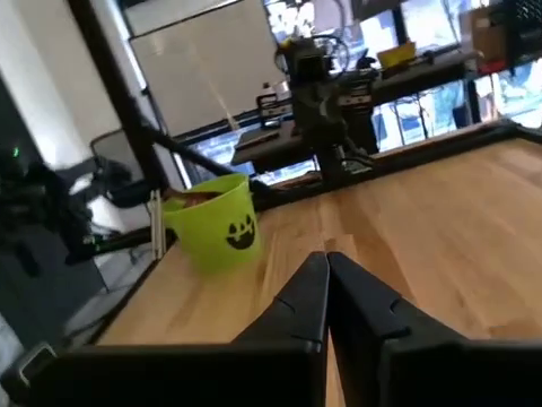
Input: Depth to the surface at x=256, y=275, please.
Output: 20.7 in
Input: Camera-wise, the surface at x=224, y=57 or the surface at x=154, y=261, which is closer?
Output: The surface at x=154, y=261
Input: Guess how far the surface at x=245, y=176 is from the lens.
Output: 24.0 in
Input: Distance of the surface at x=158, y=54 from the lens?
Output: 127.8 in
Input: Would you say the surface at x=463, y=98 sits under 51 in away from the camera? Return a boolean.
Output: False
